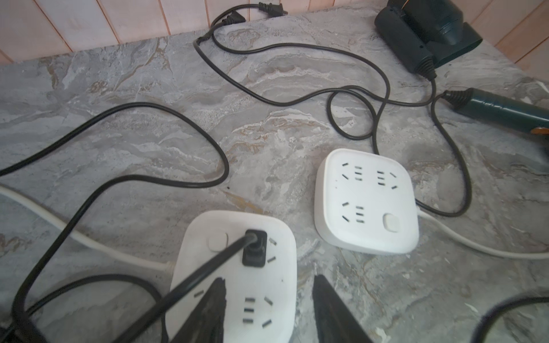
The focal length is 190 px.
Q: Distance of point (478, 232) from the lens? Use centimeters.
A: About 22.4 cm.
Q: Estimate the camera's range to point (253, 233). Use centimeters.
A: About 15.4 cm.
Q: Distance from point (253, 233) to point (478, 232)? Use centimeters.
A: About 26.7 cm.
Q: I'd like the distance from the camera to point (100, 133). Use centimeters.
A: About 21.8 cm.
